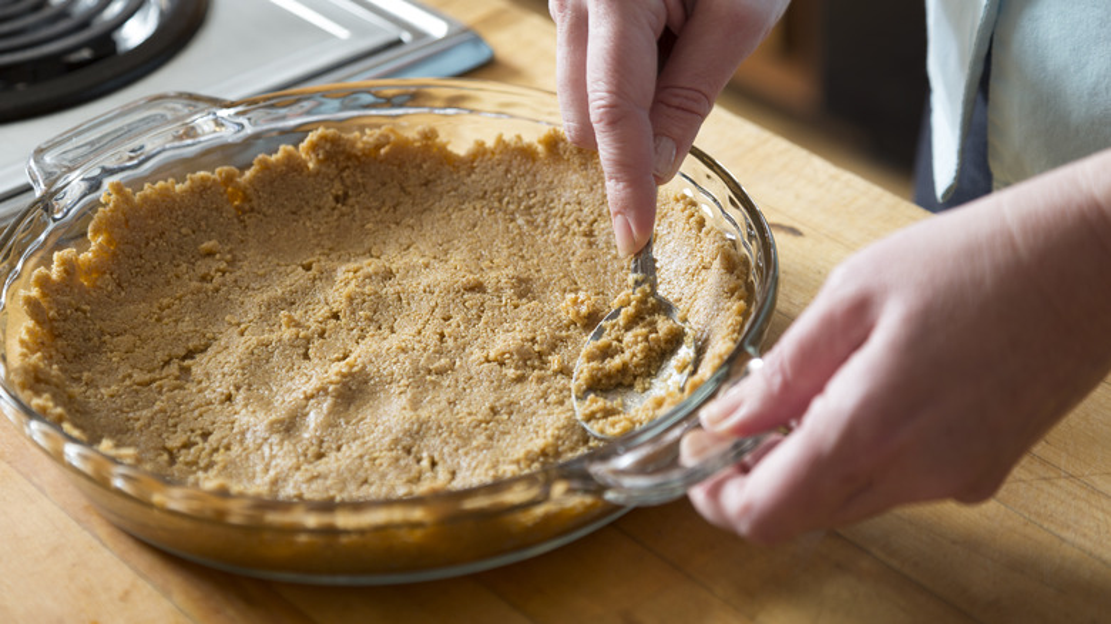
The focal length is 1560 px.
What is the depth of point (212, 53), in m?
0.639
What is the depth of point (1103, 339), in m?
0.375
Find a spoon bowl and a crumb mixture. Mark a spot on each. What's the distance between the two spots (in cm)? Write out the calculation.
Spoon bowl: pixel (634, 352), depth ≈ 47.6 cm
Crumb mixture: pixel (349, 316), depth ≈ 50.0 cm
Difference across the image ≈ 9.1 cm
Depth difference = 50.0 − 47.6 = 2.4 cm
Straight-line distance = √(difference across the image² + depth difference²) = √(9.1² + 2.4²) = 9.4 cm
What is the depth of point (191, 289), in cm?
50.9
